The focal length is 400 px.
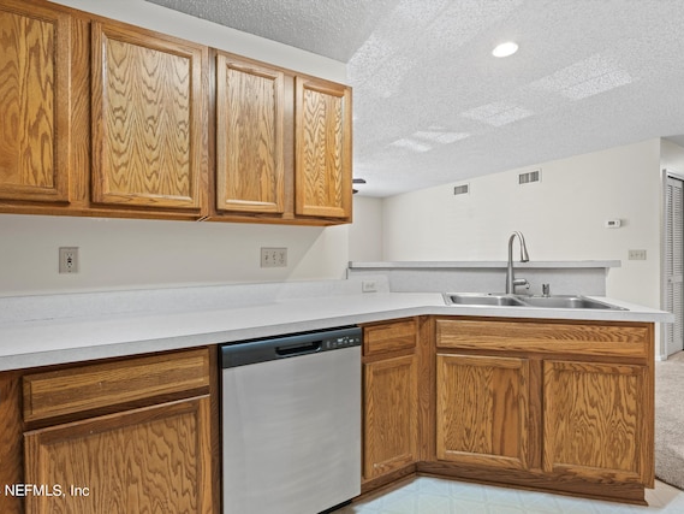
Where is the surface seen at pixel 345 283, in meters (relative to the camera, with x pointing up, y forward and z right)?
(-0.17, 2.49, 0.02)

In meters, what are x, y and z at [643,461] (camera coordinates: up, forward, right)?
(-0.90, 1.75, 1.33)

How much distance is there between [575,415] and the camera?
1.81 m

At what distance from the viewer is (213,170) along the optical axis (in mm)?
1816

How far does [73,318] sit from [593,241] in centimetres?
513

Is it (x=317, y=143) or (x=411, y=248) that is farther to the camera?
(x=411, y=248)

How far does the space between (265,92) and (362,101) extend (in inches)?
60.1

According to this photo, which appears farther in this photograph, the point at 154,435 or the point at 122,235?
the point at 122,235

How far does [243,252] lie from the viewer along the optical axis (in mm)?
2196

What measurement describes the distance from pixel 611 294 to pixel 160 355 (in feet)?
15.9

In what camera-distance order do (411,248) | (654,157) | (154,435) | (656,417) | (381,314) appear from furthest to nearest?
(411,248)
(654,157)
(656,417)
(381,314)
(154,435)

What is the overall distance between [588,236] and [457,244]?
2169 millimetres

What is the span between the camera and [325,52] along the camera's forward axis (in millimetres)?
2369

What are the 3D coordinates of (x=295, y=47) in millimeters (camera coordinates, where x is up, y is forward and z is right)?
(1222, 2312, -274)

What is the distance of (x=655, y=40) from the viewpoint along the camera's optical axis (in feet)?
7.62

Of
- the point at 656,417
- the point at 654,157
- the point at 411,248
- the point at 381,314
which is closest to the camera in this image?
the point at 381,314

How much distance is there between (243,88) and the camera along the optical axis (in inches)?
74.0

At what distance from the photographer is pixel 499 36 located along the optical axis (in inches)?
90.2

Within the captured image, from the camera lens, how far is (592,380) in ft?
5.88

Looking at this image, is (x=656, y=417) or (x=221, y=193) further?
(x=656, y=417)

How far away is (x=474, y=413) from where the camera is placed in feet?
6.30

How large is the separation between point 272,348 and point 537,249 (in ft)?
15.8

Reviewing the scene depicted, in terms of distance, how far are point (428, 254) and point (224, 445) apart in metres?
6.37
